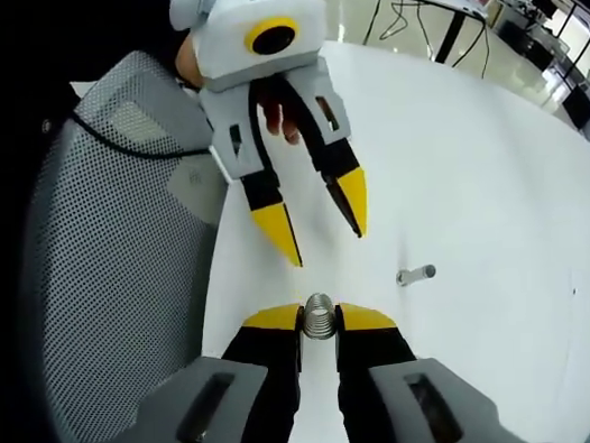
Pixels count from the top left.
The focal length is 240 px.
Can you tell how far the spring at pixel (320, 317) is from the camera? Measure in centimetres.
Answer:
10.9cm.
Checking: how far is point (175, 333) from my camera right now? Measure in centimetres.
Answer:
21.6cm.
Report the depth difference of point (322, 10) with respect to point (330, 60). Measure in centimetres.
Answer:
-26.4cm.
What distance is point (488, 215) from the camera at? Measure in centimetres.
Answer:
23.9cm.
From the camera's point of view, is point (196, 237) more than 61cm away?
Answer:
No.
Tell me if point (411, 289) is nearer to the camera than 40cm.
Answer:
Yes.
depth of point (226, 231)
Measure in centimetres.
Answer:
24.7cm.
